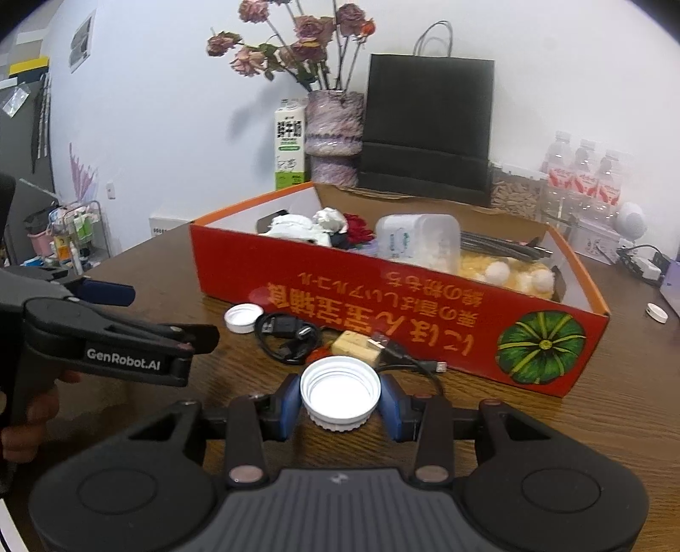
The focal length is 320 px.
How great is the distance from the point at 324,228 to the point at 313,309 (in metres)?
0.120

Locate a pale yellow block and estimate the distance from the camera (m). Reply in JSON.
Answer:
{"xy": [355, 346], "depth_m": 0.214}

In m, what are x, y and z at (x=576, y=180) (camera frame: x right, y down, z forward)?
(0.483, -0.260, 0.478)

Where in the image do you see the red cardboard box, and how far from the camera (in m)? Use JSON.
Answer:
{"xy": [340, 293], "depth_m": 0.216}

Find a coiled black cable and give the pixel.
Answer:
[289, 336]

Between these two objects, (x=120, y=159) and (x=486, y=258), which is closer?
(x=486, y=258)

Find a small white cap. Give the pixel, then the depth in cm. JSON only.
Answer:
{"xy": [243, 319], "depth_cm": 24.4}

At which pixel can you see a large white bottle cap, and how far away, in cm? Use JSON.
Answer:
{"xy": [340, 389], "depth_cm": 14.2}

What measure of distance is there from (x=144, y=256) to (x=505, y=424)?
0.461m

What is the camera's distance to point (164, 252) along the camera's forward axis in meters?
0.394

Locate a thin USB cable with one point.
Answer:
(404, 355)

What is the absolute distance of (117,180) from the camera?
1.178 m

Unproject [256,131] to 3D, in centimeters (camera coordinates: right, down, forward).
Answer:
(-24.7, -50.8, 79.5)

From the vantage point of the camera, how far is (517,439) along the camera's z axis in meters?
0.074

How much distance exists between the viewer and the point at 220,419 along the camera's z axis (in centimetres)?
8.8

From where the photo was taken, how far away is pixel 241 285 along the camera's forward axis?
0.841 ft

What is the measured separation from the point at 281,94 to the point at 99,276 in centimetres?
67.7

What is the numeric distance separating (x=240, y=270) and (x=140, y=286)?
0.527ft

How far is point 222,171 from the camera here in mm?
906

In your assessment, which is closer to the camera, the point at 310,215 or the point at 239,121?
the point at 310,215

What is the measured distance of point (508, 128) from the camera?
53.4 cm

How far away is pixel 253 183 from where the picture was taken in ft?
2.880

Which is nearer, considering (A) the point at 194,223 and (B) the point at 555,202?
(A) the point at 194,223
